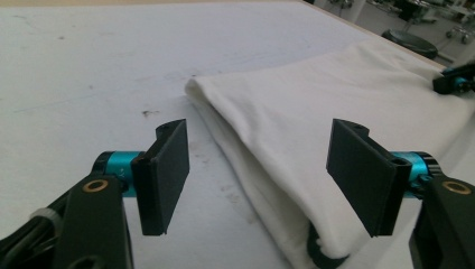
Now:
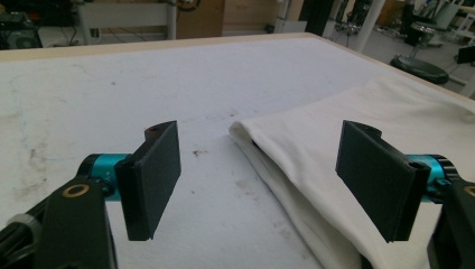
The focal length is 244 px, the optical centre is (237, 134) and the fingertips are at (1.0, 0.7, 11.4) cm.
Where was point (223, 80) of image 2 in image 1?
[190, 39]
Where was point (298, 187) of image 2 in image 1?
[250, 149]
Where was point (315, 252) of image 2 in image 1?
[262, 217]
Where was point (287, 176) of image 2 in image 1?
[239, 137]
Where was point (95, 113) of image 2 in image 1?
[34, 68]
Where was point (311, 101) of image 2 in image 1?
[284, 64]
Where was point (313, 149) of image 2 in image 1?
[273, 110]
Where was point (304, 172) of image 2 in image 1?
[258, 132]
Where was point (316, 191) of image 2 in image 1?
[269, 152]
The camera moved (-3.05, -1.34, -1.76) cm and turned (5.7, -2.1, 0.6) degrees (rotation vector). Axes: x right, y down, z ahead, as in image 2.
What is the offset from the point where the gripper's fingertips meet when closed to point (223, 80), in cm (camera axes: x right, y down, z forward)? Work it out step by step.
Same point in image 1: (190, 39)
Lens distortion: small
Without the rotation = (190, 39) rotated by (-5.7, 2.1, -0.6) degrees = (200, 67)
Disparity in x = 200 - 223 = -23 px
Pixels from centre = 200 - 237 = -37 px
Depth = (focal length · move right - pixels from centre · move ahead) / disparity = (244 · (-3.05) - (-37) · (-1.76)) / (-23) = (-744.2 - 65.12) / (-23) = -809.32 / (-23) = 35.2 cm
Right of the camera = (x - centre x) · depth / focal length = (223 - 237) · 35.2 / 244 = -2.0 cm
Down from the camera = (y - centre y) · depth / focal length = (80 - 134) · 35.2 / 244 = -7.8 cm
From the fingertips = (right, down, depth) - fingertips = (-2.0, -7.8, 35.2) - (1.0, 0.7, 11.4) = (-3.0, -8.5, 23.8) cm
If I closed now, would that point be between the fingertips? no
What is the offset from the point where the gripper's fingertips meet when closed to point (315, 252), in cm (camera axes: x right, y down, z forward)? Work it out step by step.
Same point in image 1: (262, 217)
Lens distortion: small
Without the rotation = (262, 217) rotated by (-5.7, 2.1, -0.6) degrees = (273, 245)
Disparity in x = 273 - 315 = -42 px
Pixels from centre = 273 - 237 = 36 px
Depth = (focal length · move right - pixels from centre · move ahead) / disparity = (244 · (-3.05) - 36 · (-1.76)) / (-42) = (-744.2 - (-63.36)) / (-42) = -680.84 / (-42) = 16.2 cm
Right of the camera = (x - centre x) · depth / focal length = (315 - 237) · 16.2 / 244 = 5.2 cm
Down from the camera = (y - centre y) · depth / focal length = (252 - 134) · 16.2 / 244 = 7.8 cm
From the fingertips = (right, down, depth) - fingertips = (5.2, 7.8, 16.2) - (1.0, 0.7, 11.4) = (4.2, 7.1, 4.8) cm
If I closed now, would that point be between the fingertips? no
